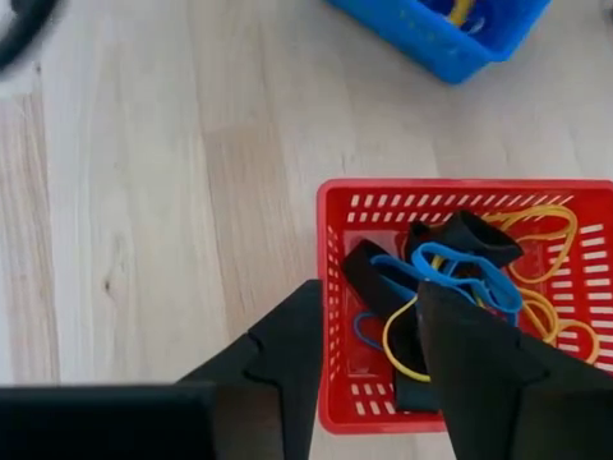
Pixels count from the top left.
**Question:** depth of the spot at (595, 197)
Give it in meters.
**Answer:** 0.199 m

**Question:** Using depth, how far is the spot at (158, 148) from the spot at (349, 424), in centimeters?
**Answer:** 19.2 cm

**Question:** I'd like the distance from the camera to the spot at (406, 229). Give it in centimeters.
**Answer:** 24.6 cm

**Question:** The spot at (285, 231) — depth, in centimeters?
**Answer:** 25.1 cm

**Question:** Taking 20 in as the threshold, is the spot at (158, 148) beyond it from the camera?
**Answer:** No

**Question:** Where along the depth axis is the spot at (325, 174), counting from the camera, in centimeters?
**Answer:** 25.7 cm

